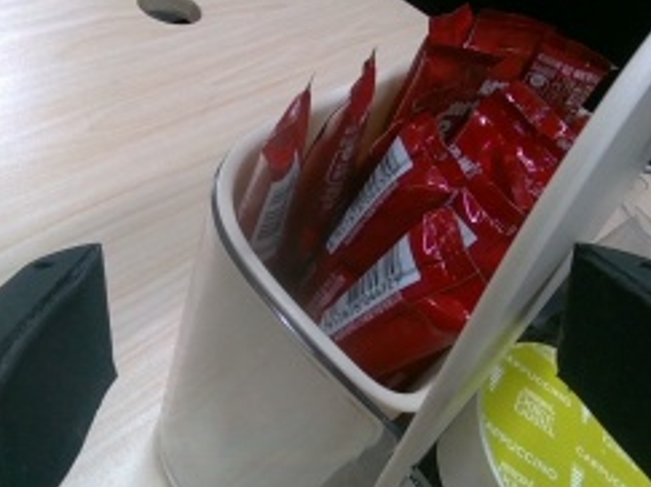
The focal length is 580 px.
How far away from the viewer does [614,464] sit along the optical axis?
0.147 metres

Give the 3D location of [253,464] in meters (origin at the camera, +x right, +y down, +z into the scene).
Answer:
(-0.020, 0.060, 0.156)

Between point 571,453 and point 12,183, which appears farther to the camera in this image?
point 12,183

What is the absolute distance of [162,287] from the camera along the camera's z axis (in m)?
0.268

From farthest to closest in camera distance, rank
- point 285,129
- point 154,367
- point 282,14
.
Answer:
1. point 282,14
2. point 154,367
3. point 285,129

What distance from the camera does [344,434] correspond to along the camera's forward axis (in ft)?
0.393

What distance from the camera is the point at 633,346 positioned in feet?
0.231

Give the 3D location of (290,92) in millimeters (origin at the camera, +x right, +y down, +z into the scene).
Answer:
(-25, -107, 410)

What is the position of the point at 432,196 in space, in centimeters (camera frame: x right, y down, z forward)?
(2.4, -1.1, 13.2)

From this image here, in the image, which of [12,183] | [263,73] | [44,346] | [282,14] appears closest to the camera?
[44,346]

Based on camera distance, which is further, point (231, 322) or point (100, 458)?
point (100, 458)

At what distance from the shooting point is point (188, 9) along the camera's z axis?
1.456 ft

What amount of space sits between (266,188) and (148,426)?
0.482 feet

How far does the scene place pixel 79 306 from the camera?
83mm

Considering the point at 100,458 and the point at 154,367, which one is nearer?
the point at 100,458

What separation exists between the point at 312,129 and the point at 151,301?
14.8 cm

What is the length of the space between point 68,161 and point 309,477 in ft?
0.750

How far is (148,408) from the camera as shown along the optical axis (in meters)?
0.229

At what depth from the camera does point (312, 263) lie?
0.161 metres

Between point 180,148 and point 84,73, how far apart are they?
0.275ft

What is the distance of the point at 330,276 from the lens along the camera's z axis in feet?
0.509

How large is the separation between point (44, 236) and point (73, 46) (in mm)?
163

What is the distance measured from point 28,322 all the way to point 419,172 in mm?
92
